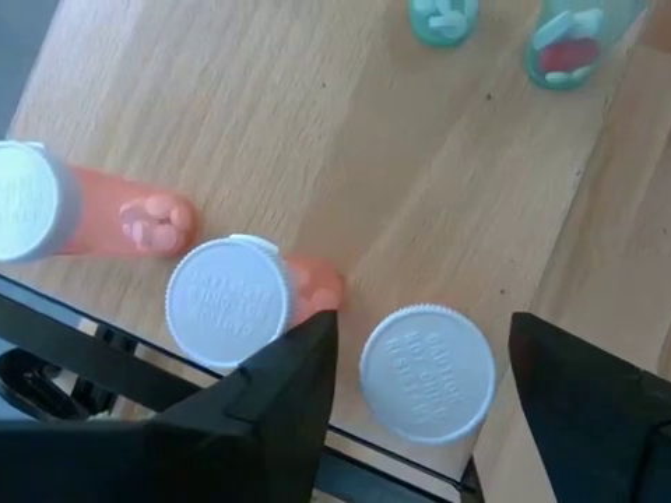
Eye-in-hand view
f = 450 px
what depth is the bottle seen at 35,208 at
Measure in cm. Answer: 9.6 cm
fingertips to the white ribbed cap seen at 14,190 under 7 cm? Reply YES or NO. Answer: NO
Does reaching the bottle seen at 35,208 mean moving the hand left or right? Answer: left
